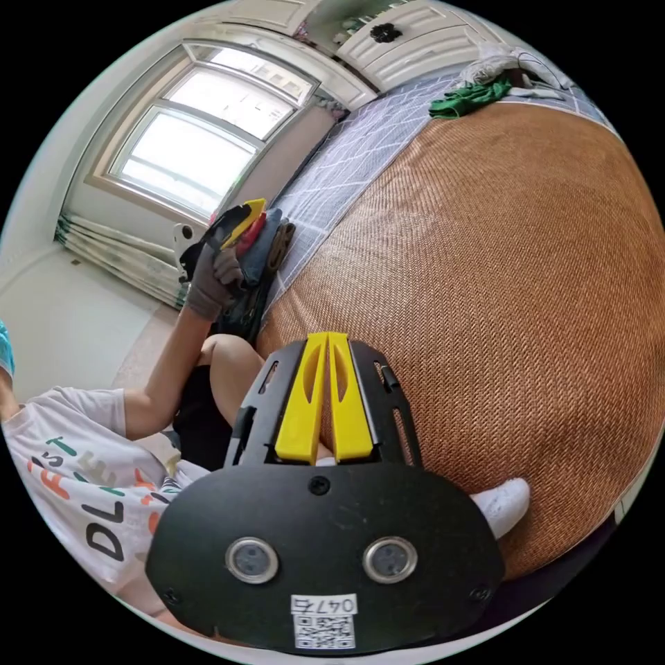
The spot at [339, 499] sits 4 cm from the camera.
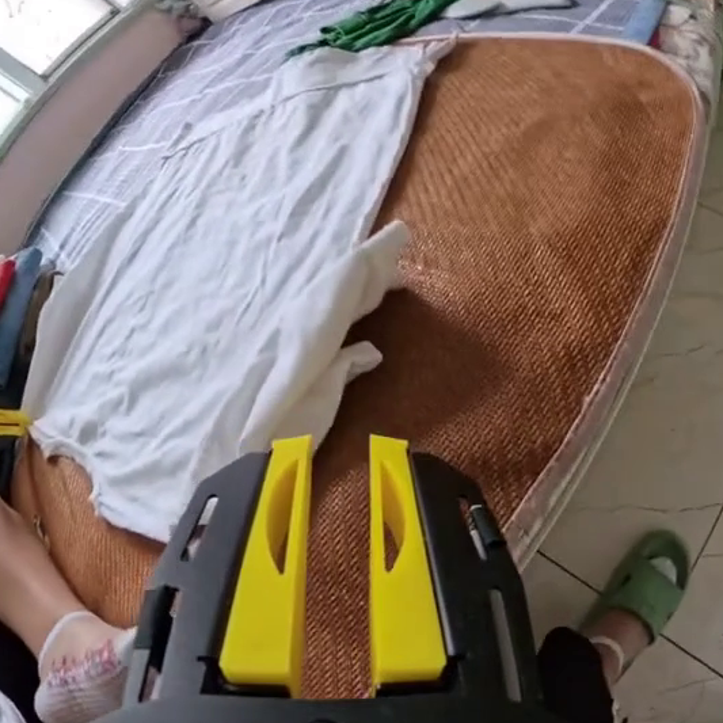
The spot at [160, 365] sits 48 cm from the camera.
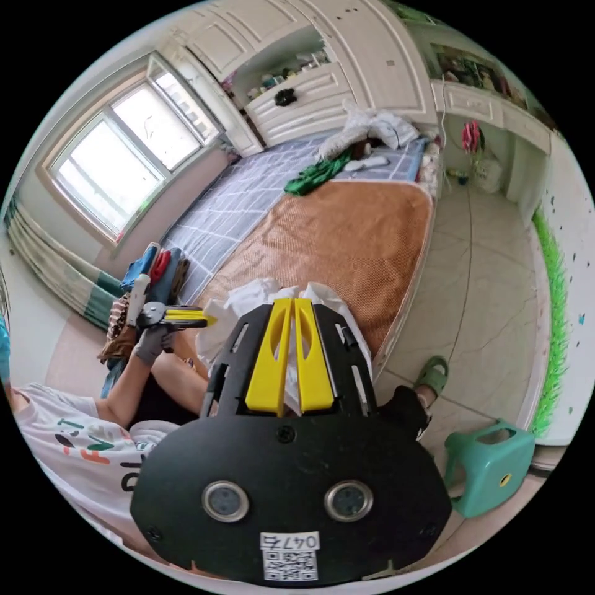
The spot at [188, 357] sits 66 cm from the camera.
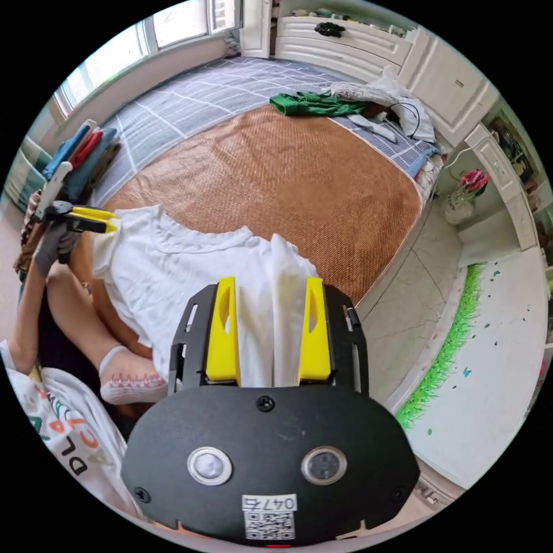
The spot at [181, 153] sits 42 cm from the camera.
